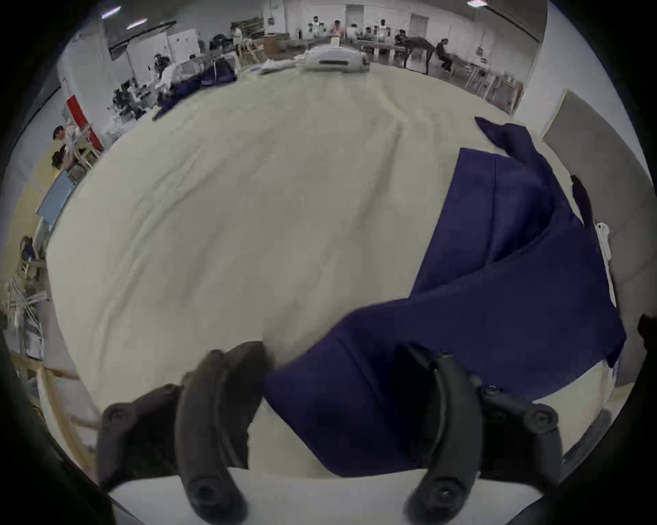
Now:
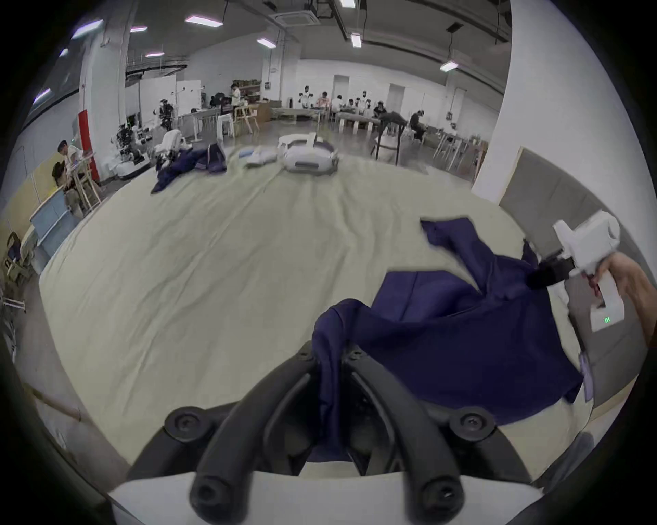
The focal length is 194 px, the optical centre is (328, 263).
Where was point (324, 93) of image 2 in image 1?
[337, 22]
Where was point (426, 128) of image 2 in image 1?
[454, 58]
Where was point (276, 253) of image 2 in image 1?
[309, 125]
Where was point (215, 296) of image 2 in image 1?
[227, 177]
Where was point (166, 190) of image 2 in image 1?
[170, 112]
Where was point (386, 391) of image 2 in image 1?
on the gripper
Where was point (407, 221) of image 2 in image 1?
[461, 117]
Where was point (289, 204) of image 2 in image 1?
[319, 90]
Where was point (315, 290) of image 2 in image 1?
[369, 158]
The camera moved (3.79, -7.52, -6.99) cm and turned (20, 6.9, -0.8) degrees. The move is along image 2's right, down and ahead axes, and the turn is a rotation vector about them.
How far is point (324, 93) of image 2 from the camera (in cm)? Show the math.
In image 1: (337, 22)
Lens distortion: too large to triangulate
Estimated depth ~ 514.8 cm
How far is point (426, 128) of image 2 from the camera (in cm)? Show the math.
In image 1: (454, 58)
Lens distortion: too large to triangulate
Estimated depth ~ 514.0 cm
